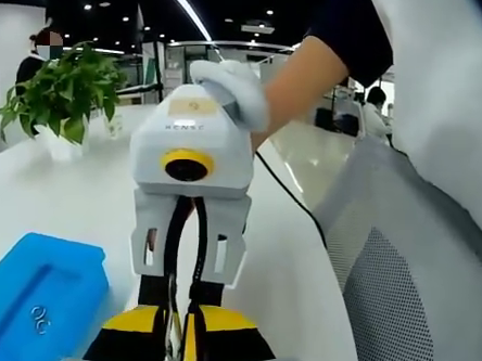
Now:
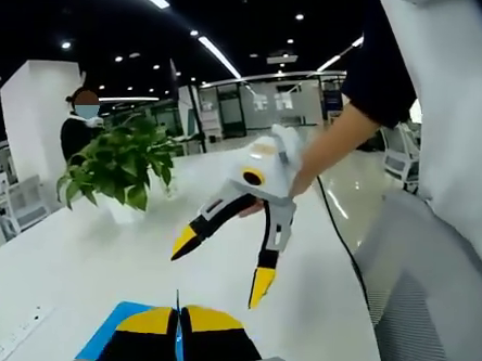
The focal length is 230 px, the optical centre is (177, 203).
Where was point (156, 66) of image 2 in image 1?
[126, 18]
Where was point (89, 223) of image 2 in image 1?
[27, 162]
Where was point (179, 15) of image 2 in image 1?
out of view
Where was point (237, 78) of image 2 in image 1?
[207, 41]
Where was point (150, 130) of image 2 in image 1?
[98, 61]
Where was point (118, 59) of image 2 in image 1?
[87, 7]
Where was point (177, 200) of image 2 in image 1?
[120, 139]
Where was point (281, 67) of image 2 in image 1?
[255, 37]
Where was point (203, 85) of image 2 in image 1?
[171, 43]
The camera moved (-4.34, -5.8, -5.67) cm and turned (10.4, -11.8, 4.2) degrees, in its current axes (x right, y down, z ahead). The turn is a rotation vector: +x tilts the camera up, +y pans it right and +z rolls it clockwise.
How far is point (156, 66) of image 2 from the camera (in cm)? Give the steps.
In image 1: (126, 18)
Lens distortion: too large to triangulate
Estimated depth ~ 445.3 cm
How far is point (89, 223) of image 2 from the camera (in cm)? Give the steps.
In image 1: (27, 162)
Lens distortion: too large to triangulate
Estimated depth ~ 82.1 cm
